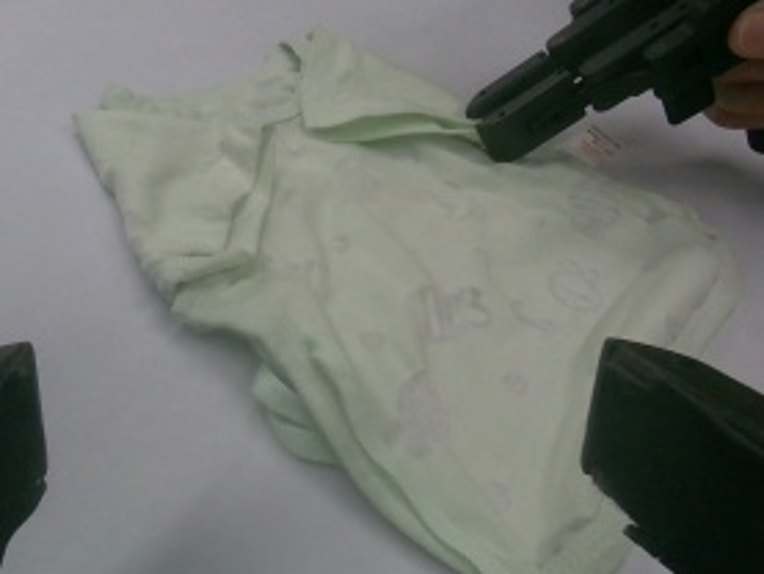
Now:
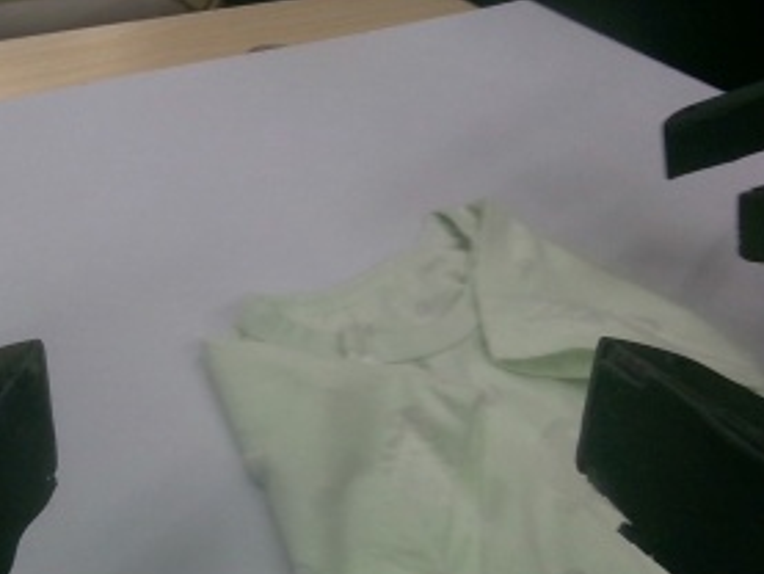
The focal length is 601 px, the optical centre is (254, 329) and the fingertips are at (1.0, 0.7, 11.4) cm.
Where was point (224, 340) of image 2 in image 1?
[88, 110]
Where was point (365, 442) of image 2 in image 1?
[189, 163]
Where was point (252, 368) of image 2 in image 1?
[108, 123]
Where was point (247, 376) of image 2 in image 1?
[104, 128]
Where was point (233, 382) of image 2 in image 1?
[92, 133]
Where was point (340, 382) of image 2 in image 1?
[172, 125]
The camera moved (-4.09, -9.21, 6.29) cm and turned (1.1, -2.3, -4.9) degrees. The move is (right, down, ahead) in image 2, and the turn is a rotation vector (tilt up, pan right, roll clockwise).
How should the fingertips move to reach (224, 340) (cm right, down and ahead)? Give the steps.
Match in image 1: (88, 110)
Lens distortion: small
Without the rotation = (88, 110) rotated by (-1.1, 2.3, 4.9) degrees = (133, 113)
Shift in y = 113 - 340 = -227 px
Pixels from centre = 113 - 329 = -216 px
Depth = (focal length · move down - pixels from centre · move ahead) / shift = (601 · (-9.21) - (-216) · 6.29) / (-227) = (-5535.21 - (-1358.64)) / (-227) = -4176.57 / (-227) = 18.4 cm
Right of the camera = (x - centre x) · depth / focal length = (224 - 254) · 18.4 / 601 = -0.9 cm
Down from the camera = (y - centre y) · depth / focal length = (340 - 329) · 18.4 / 601 = 0.3 cm
Offset = (right, down, depth) - fingertips = (-0.9, 0.3, 18.4) - (1.0, 0.7, 11.4) = (-1.9, -0.4, 7.0) cm
If I closed now, would that point be between the fingertips? no
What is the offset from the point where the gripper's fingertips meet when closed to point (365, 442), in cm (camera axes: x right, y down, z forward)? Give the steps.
Match in image 1: (189, 163)
Lens distortion: small
Without the rotation = (189, 163) rotated by (-1.1, 2.3, 4.9) degrees = (227, 172)
Shift in y = 172 - 442 = -270 px
Pixels from centre = 172 - 329 = -157 px
Depth = (focal length · move down - pixels from centre · move ahead) / shift = (601 · (-9.21) - (-157) · 6.29) / (-270) = (-5535.21 - (-987.53)) / (-270) = -4547.68 / (-270) = 16.8 cm
Right of the camera = (x - centre x) · depth / focal length = (365 - 254) · 16.8 / 601 = 3.1 cm
Down from the camera = (y - centre y) · depth / focal length = (442 - 329) · 16.8 / 601 = 3.2 cm
Offset = (right, down, depth) - fingertips = (3.1, 3.2, 16.8) - (1.0, 0.7, 11.4) = (2.1, 2.5, 5.4) cm
If I closed now, would that point be between the fingertips? no
